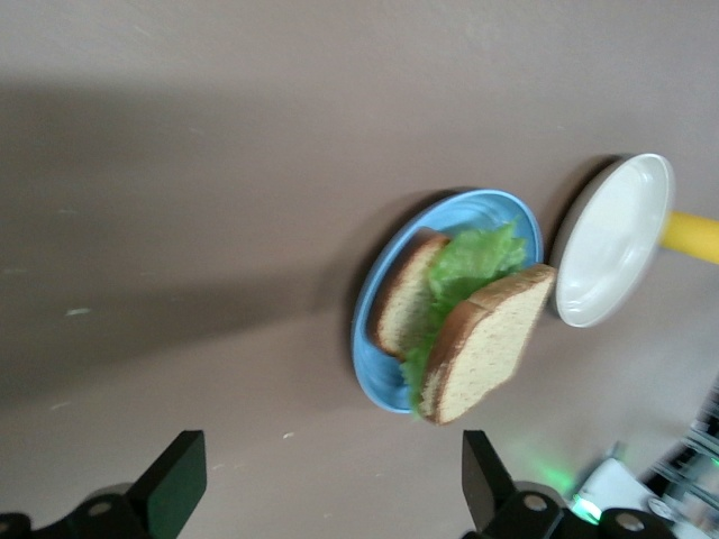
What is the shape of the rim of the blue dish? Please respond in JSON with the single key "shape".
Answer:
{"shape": "round"}
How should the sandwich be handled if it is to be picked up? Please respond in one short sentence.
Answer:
Grip both slices of bread gently together so that the filling does not slip out.
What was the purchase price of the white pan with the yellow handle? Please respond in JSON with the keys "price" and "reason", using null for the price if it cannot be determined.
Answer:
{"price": null, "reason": "The purchase price cannot be determined from the photo."}
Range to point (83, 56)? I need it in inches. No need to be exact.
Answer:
7
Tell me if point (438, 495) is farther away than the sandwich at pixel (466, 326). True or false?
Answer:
true
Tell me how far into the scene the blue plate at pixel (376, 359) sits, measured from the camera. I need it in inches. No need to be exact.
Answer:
14
